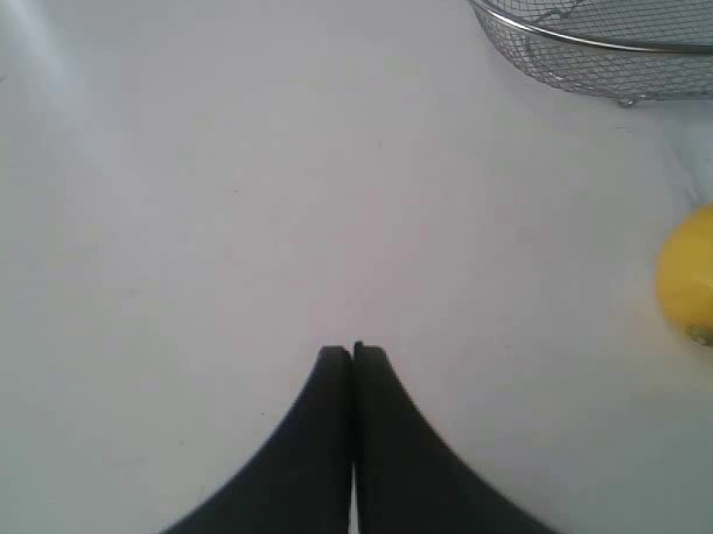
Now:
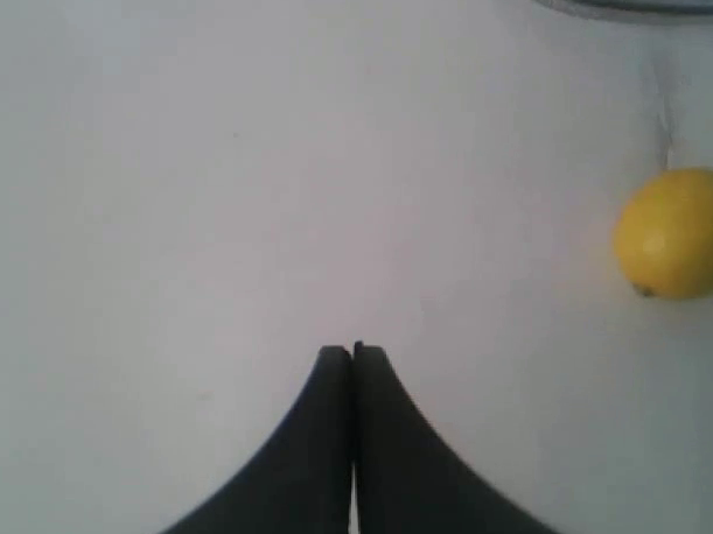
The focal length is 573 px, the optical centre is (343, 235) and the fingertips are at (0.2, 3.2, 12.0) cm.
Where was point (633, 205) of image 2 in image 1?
[673, 239]
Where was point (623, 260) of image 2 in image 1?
[665, 298]
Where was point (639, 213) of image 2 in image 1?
[682, 246]
